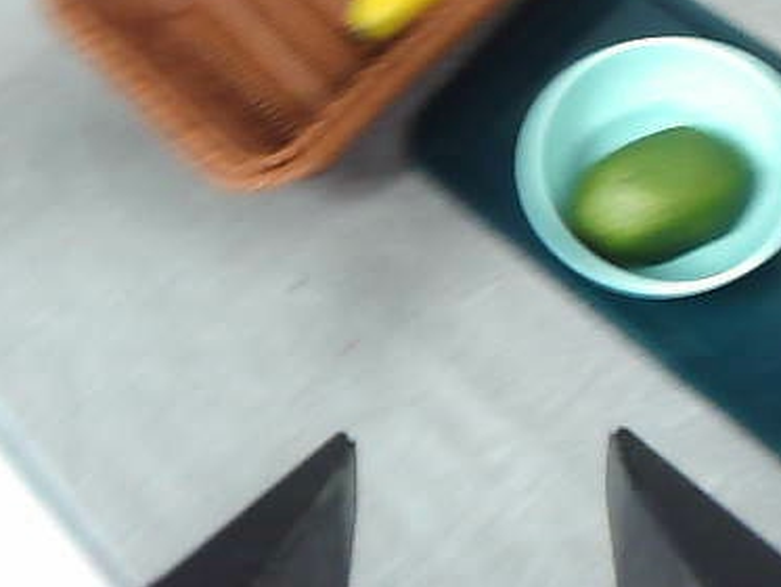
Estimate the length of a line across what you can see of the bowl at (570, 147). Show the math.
Actual size ≈ 12.1 cm
Edges: (668, 36), (668, 298)
Apparent size = 298 - 36 = 262 px
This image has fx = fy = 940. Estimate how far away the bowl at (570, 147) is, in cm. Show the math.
Depth = focal length · actual size / apparent size = 940 · 12.1 / 262 = 43.4 cm
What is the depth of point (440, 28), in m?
0.44
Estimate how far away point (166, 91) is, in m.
0.47
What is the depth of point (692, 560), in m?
0.09
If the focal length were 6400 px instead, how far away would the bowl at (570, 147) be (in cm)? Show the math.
Depth = focal length · actual size / apparent size = 6400 · 12.1 / 262 = 295.6 cm
